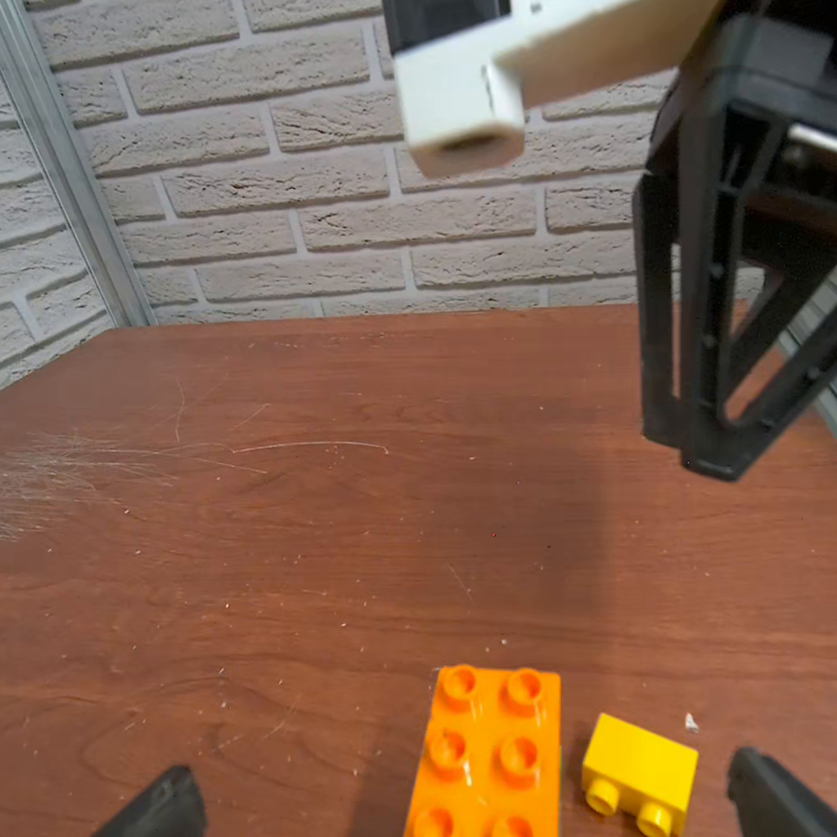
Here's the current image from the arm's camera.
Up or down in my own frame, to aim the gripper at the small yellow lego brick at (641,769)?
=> You'd move down.
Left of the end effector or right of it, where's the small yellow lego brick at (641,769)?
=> I'm going with right.
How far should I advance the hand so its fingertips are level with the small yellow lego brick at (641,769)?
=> Something like 4.9 cm.
